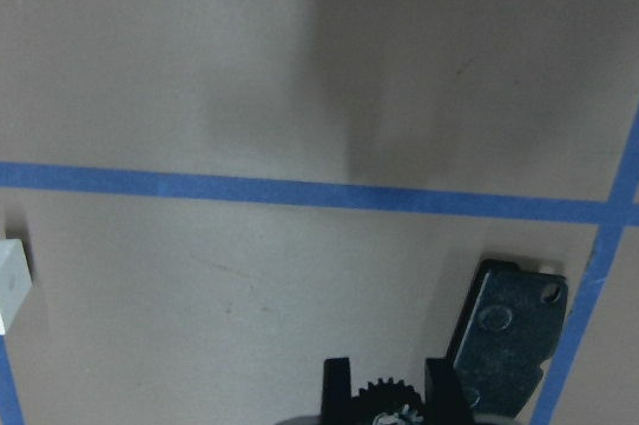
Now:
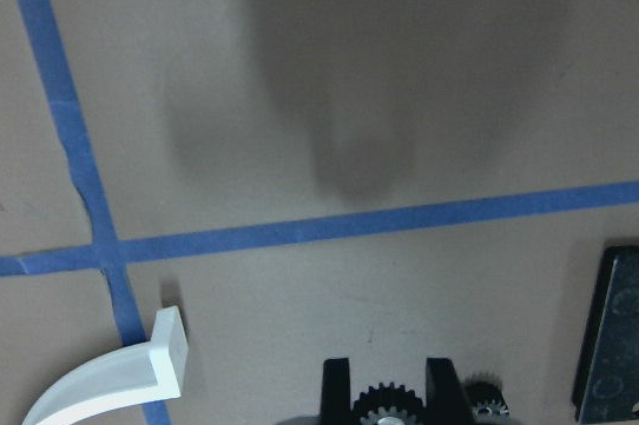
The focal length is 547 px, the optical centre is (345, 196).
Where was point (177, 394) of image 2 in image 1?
[1, 331]
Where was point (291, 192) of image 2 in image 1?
[158, 141]
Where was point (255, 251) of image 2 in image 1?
[112, 197]
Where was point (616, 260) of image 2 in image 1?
[487, 274]
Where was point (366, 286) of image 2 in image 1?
[229, 255]
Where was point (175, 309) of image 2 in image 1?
[16, 242]
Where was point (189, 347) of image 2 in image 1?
[32, 284]
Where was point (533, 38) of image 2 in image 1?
[435, 26]
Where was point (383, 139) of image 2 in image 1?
[263, 103]
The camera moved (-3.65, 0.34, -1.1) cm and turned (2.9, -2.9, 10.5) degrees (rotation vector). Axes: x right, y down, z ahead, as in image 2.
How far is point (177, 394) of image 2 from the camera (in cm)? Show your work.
In image 1: (1, 331)
Lens distortion: small
Corrected for the turn = (1, 331) rotated by (-2.9, 2.9, -10.5) degrees = (65, 414)
Parallax in x = 65 − 177 = -112 px
Pixels from centre = 65 − 345 = -280 px
Depth = (focal length × move right − pixels from centre × move ahead) / parallax = (547 × (-3.65) − (-280) × (-1.1)) / (-112) = (-1996.55 − 308) / (-112) = -2304.55 / (-112) = 20.6 cm
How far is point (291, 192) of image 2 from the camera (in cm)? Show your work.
In image 1: (158, 141)
Lens distortion: small
Corrected for the turn = (158, 141) rotated by (-2.9, 2.9, -10.5) degrees = (184, 201)
Parallax in x = 184 − 291 = -107 px
Pixels from centre = 184 − 345 = -161 px
Depth = (focal length × move right − pixels from centre × move ahead) / parallax = (547 × (-3.65) − (-161) × (-1.1)) / (-107) = (-1996.55 − 177.1) / (-107) = -2173.65 / (-107) = 20.3 cm
